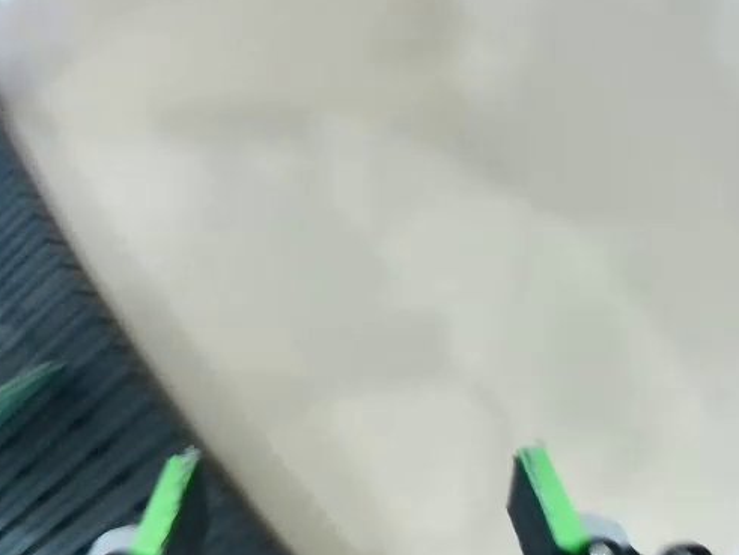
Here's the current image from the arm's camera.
What depth would a depth sensor at the camera report for the spot at pixel column 595, row 84?
A) 47.3 cm B) 28.8 cm C) 10.7 cm D) 17.6 cm

B

Tell me the distance from the camera to the spot at pixel column 229, row 18.
A) 27.9 cm B) 19.0 cm

A

Please report the distance between the lens and the spot at pixel column 205, row 187.
A) 12.2 cm B) 26.2 cm C) 2.6 cm D) 5.6 cm

B

